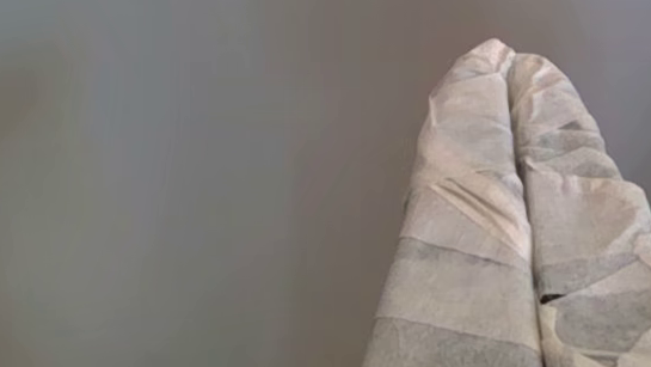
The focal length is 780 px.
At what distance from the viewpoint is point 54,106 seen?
11.94 inches

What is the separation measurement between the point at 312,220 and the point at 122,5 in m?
0.139

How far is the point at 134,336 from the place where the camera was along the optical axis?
37.6 cm

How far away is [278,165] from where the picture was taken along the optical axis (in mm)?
361

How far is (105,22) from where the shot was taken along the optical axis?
29.6 centimetres

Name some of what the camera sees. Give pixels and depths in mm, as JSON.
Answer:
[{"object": "plain cabinet panel", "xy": [149, 40], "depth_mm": 306}]

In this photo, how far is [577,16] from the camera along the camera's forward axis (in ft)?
1.336

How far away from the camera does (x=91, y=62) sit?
0.301m

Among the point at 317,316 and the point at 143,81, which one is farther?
the point at 317,316

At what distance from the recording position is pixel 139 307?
36.8 cm

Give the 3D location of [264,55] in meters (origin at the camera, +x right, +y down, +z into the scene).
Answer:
(-0.025, -0.053, 0.331)

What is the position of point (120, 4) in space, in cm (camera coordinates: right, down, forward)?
(-7.4, -6.6, 29.4)

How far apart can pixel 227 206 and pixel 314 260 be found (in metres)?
0.060

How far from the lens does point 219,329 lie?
395 millimetres

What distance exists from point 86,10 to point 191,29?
1.54 inches

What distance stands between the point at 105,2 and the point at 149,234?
4.13 inches
